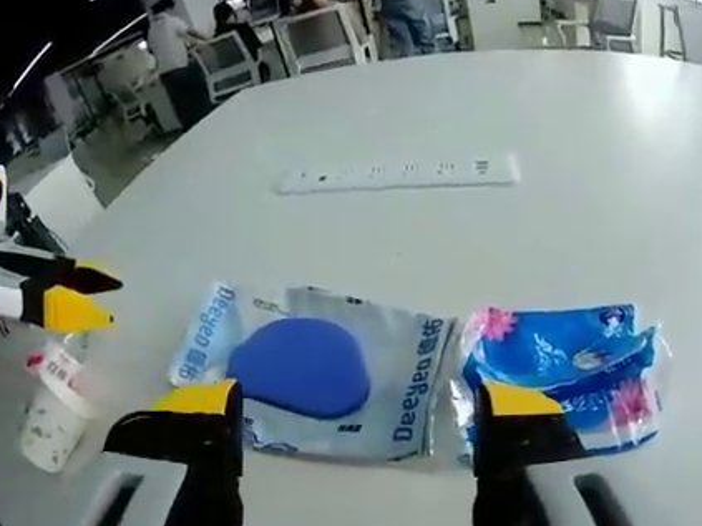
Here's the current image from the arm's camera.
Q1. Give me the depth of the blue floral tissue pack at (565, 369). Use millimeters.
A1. Somewhere near 182 mm.

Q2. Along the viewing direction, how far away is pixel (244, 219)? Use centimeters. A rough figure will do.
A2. Somewhere near 42 cm.

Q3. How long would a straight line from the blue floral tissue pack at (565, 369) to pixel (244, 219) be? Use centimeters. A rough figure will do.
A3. 38 cm

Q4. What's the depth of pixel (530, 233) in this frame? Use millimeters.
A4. Around 288 mm.

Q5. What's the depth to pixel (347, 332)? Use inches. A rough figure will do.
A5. Roughly 10 in from the viewpoint.

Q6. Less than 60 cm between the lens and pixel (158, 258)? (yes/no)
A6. Yes.

